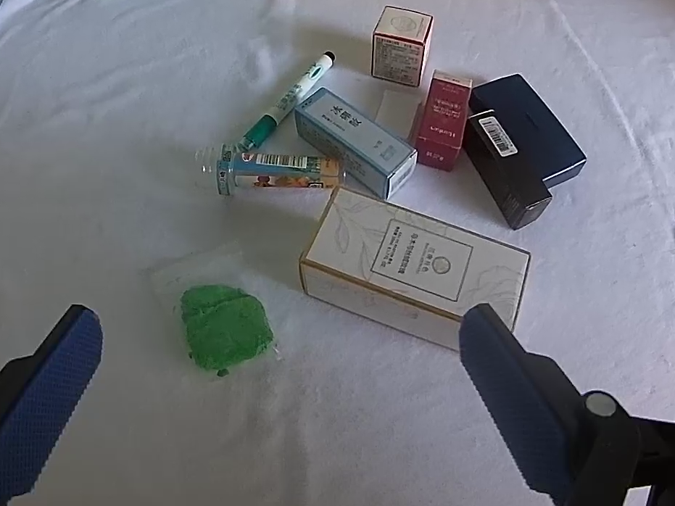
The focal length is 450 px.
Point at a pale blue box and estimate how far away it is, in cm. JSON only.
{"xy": [373, 157], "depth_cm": 25.6}
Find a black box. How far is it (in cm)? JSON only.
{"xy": [518, 190], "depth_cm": 23.8}
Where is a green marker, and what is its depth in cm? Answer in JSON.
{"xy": [301, 88], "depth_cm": 30.8}
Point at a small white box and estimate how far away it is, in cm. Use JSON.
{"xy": [402, 268], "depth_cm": 19.7}
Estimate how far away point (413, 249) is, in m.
0.200
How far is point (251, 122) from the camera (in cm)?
30.5
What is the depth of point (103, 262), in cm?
26.8
